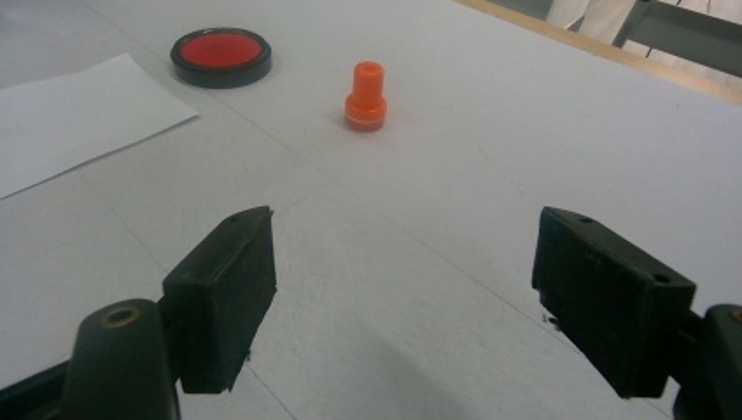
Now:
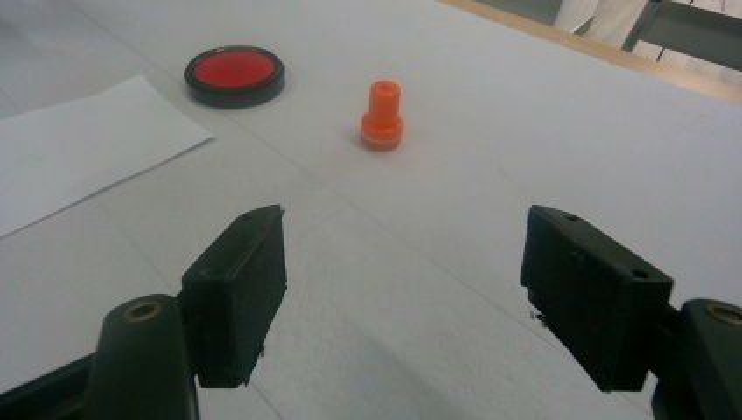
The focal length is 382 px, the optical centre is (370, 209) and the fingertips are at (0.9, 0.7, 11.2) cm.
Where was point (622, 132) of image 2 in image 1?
[605, 120]
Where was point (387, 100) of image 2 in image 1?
[371, 81]
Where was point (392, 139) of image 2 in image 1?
[376, 119]
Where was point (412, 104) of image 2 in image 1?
[396, 85]
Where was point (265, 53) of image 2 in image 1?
[252, 35]
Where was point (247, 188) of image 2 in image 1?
[232, 164]
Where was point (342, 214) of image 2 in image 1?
[325, 191]
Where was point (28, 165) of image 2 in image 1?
[11, 138]
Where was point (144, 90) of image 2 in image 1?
[129, 68]
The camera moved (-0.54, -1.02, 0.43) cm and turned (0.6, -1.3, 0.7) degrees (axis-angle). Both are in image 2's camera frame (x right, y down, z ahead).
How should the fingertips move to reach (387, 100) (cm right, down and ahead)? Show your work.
In image 1: (371, 81)
Lens distortion: small
Without the rotation = (371, 81) rotated by (-0.6, 1.3, -0.7) degrees = (378, 85)
Parallax in y = 85 - 100 = -15 px
Pixels from centre = 85 - 209 = -124 px
Depth = (focal length * move down - pixels from centre * move ahead) / parallax = (382 * (-1.02) - (-124) * 0.43) / (-15) = (-389.64 - (-53.32)) / (-15) = -336.32 / (-15) = 22.4 cm
Right of the camera = (x - centre x) * depth / focal length = (387 - 370) * 22.4 / 382 = 1.0 cm
Down from the camera = (y - centre y) * depth / focal length = (100 - 209) * 22.4 / 382 = -6.4 cm
Offset = (right, down, depth) - fingertips = (1.0, -6.4, 22.4) - (0.9, 0.7, 11.2) = (0.1, -7.1, 11.2) cm
Would the fingertips close on that exact spot? no
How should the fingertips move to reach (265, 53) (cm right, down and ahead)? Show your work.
In image 1: (252, 35)
Lens distortion: small
Without the rotation = (252, 35) rotated by (-0.6, 1.3, -0.7) degrees = (260, 42)
Parallax in y = 42 - 53 = -11 px
Pixels from centre = 42 - 209 = -167 px
Depth = (focal length * move down - pixels from centre * move ahead) / parallax = (382 * (-1.02) - (-167) * 0.43) / (-11) = (-389.64 - (-71.81)) / (-11) = -317.83 / (-11) = 28.9 cm
Right of the camera = (x - centre x) * depth / focal length = (265 - 370) * 28.9 / 382 = -7.9 cm
Down from the camera = (y - centre y) * depth / focal length = (53 - 209) * 28.9 / 382 = -11.8 cm
Offset = (right, down, depth) - fingertips = (-7.9, -11.8, 28.9) - (0.9, 0.7, 11.2) = (-8.8, -12.5, 17.7) cm
Would the fingertips close on that exact spot? no
